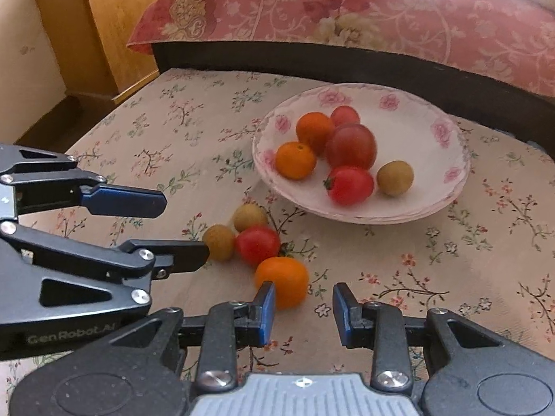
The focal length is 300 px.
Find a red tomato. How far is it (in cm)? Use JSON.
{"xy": [348, 185], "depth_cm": 21.0}
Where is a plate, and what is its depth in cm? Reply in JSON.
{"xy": [412, 131], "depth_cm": 27.0}
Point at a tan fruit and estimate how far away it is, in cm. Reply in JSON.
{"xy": [396, 176], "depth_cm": 21.5}
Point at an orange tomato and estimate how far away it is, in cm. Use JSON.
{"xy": [290, 277], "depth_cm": 14.6}
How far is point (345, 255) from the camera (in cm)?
20.8
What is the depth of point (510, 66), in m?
0.234
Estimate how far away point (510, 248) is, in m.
0.195
